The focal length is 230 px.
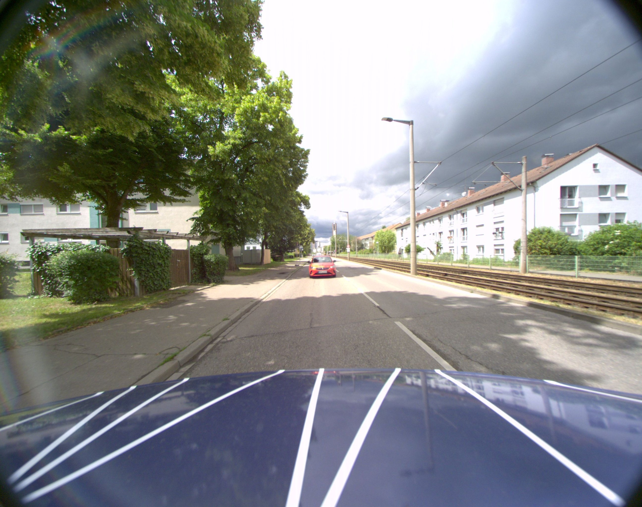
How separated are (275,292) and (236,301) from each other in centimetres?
237

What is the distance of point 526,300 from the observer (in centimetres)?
753

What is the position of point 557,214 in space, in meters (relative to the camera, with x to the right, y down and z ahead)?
(23.13, -4.10, 22.20)

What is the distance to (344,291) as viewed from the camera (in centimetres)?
993

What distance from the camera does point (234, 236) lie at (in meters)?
15.4

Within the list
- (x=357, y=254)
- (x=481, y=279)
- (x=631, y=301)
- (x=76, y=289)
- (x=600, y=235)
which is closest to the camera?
(x=76, y=289)

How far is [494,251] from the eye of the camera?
92.8 feet

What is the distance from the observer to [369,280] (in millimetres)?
13315

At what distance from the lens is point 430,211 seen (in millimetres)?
54883

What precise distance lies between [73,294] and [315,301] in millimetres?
6823

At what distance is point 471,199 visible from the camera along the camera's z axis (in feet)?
114

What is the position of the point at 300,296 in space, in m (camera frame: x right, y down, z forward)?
(-0.86, 1.61, 8.88)

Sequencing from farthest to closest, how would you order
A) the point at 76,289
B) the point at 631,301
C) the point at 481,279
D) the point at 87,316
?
the point at 481,279 → the point at 631,301 → the point at 76,289 → the point at 87,316

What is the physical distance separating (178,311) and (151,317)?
67cm

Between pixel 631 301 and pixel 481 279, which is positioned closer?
pixel 631 301

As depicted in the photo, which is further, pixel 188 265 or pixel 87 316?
pixel 188 265

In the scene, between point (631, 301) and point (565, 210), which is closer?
point (631, 301)

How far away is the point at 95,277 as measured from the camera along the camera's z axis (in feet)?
21.0

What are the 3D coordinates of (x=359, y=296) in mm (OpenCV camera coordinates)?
(1410, 1560, 8637)

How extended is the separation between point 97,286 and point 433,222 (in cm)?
4760

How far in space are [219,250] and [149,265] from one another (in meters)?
17.0

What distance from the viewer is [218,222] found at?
52.3 ft

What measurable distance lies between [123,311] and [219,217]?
34.7ft
